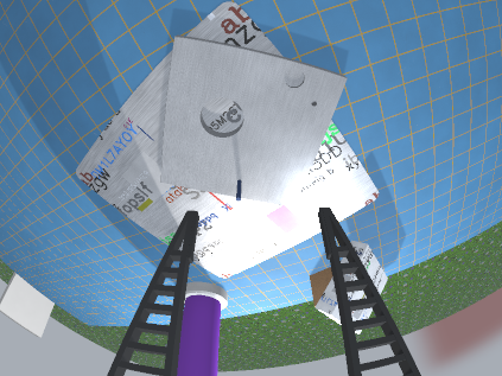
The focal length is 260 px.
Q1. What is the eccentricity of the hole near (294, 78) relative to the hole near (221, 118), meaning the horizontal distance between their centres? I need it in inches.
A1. 3

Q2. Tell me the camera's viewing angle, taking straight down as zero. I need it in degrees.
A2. 39

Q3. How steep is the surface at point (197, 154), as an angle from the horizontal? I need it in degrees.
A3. 0

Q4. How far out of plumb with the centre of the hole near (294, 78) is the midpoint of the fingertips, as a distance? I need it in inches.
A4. 2

